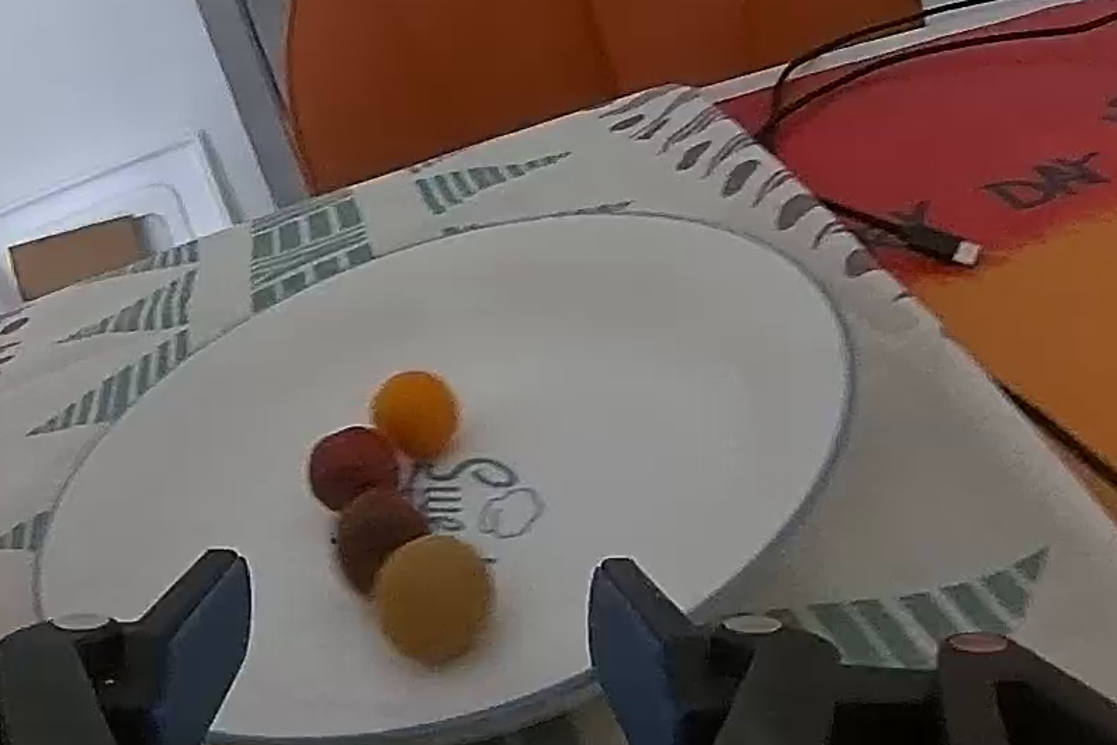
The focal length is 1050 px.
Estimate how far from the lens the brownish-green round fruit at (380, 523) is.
Somewhere near 0.248 m.

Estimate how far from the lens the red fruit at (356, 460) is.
Somewhere near 0.272 m.

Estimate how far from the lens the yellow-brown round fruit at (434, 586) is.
Somewhere near 0.217 m.

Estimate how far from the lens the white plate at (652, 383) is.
Somewhere near 0.276 m.

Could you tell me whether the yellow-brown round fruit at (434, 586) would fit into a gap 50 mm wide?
Yes.

